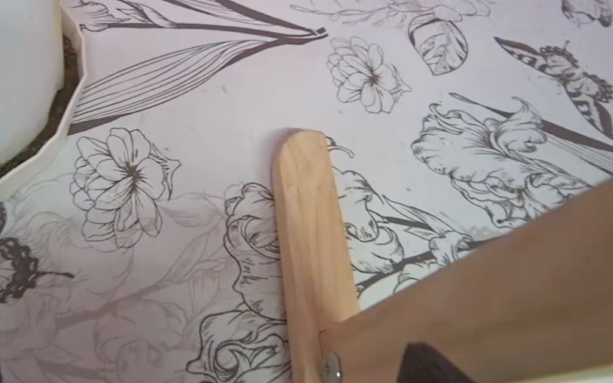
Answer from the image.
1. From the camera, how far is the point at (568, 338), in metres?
0.097
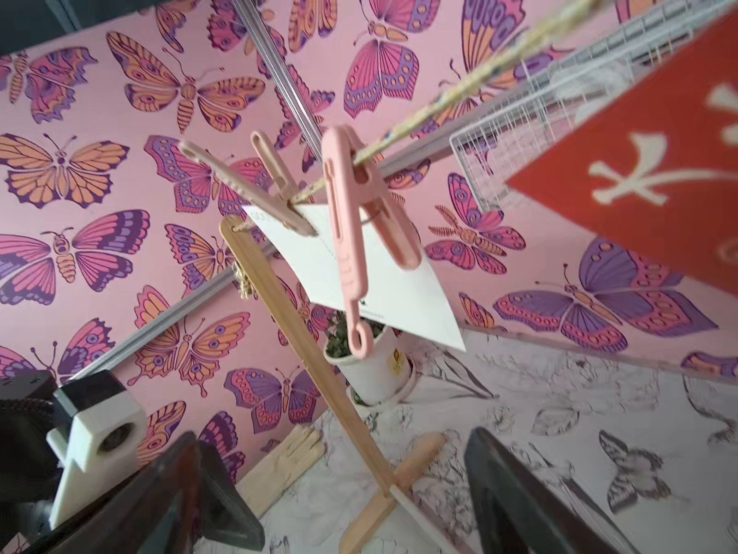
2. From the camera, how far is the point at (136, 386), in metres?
0.603
